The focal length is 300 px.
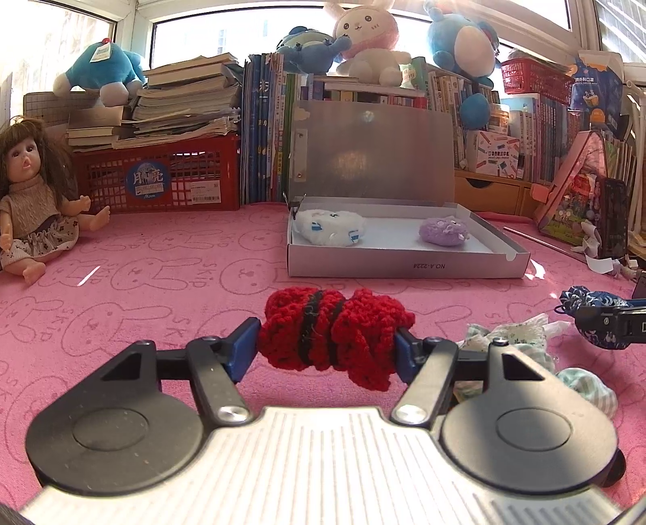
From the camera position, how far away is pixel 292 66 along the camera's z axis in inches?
20.50

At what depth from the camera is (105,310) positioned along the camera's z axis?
23.0 centimetres

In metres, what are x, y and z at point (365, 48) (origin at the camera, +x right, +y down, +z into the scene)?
(0.096, -0.459, 0.556)

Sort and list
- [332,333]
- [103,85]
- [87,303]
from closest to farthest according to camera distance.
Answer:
[332,333], [87,303], [103,85]

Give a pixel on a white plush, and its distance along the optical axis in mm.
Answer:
(328, 226), 372 mm

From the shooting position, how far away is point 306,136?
0.53 meters

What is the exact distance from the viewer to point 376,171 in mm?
545

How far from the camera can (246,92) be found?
48.7 cm

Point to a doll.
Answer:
(36,201)

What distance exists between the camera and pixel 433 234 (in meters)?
0.40

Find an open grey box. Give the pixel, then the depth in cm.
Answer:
[404,266], 31.2 cm

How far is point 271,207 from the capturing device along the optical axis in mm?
555

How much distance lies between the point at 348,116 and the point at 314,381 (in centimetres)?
48.9

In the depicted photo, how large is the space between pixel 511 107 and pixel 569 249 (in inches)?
15.78

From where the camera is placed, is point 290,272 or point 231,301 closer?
point 231,301

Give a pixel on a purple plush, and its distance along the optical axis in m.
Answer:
[443,231], 0.390 m

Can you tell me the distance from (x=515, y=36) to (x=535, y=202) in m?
0.53

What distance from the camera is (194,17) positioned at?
0.59 metres

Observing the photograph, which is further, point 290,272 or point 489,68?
point 489,68

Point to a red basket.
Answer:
(161, 177)

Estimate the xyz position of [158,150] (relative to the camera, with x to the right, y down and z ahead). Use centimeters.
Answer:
(-31.3, -19.7, 49.1)

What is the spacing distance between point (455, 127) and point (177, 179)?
23.70 inches
